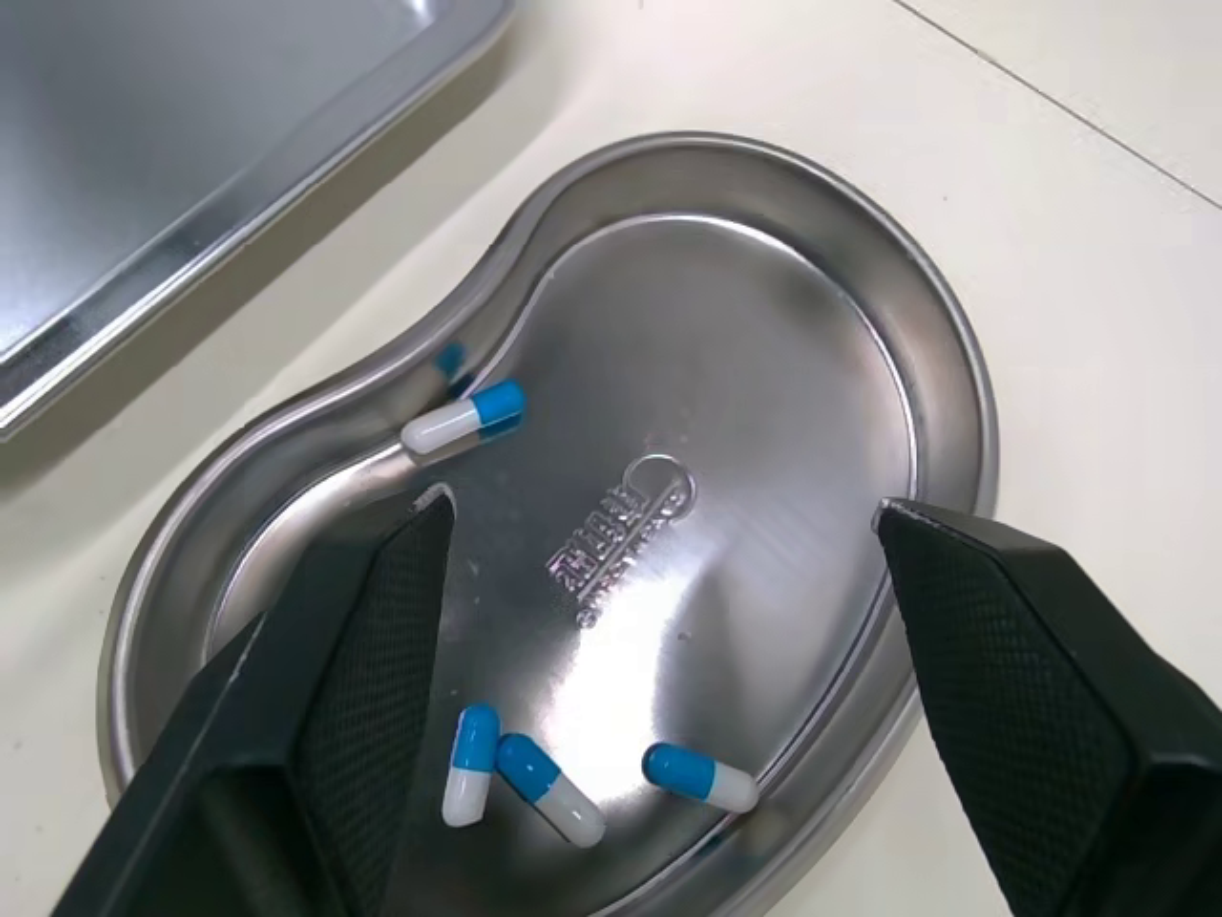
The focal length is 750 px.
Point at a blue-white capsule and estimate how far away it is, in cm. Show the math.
Pixel: (684, 772)
Edge pixels: (645, 759), (757, 796)
Span in the image = sqrt((757 - 645)^2 + (796 - 759)^2) = 118 px
Actual span ≈ 2.2 cm
Depth = focal length * actual span / span in the image = 750 * 2.2 / 118 = 14.0 cm
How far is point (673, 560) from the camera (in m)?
0.157
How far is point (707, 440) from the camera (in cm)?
16.7
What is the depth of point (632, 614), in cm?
15.2
